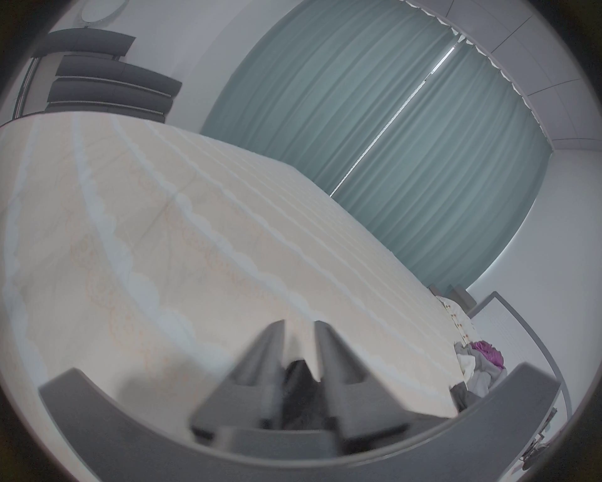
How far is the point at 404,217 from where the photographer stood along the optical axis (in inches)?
49.02

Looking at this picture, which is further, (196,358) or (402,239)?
(402,239)

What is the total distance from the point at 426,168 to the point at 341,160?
2.400 ft

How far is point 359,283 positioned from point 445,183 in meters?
1.48

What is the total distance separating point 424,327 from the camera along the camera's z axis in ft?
1.04

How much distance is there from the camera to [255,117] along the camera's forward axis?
1330 mm

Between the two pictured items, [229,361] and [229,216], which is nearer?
[229,361]

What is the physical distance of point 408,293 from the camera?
45.6 cm

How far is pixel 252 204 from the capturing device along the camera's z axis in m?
0.23

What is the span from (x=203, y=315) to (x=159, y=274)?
0.04 m

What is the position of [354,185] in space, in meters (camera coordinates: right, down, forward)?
(0.446, -0.459, 1.292)

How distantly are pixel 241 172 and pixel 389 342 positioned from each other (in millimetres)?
395

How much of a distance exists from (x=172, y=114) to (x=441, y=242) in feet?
9.33

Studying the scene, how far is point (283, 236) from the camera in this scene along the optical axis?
8.51 inches

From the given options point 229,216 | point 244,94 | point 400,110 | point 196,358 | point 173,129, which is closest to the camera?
point 196,358

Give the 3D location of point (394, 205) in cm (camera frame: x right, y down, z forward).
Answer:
(78.9, -29.8, 124.3)

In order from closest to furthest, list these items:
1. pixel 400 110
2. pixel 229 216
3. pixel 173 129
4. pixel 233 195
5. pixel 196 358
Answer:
pixel 196 358 → pixel 229 216 → pixel 233 195 → pixel 173 129 → pixel 400 110

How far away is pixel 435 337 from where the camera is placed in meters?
0.32

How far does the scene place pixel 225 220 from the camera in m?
0.16

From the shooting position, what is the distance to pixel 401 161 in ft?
3.67

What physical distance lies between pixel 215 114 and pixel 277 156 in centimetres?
96.1

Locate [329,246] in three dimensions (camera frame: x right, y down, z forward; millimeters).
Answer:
(53, 10, 299)

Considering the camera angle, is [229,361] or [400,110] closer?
[229,361]
